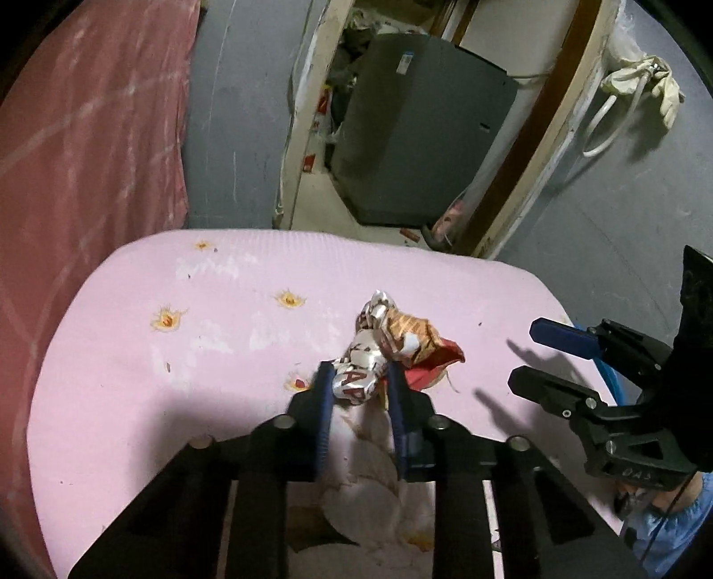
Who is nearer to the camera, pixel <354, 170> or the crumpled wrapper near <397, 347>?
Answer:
The crumpled wrapper near <397, 347>
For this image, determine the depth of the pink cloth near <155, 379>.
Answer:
About 3.7 in
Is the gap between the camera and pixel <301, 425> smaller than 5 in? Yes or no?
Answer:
Yes
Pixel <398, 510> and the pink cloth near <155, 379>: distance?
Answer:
About 4.8 in
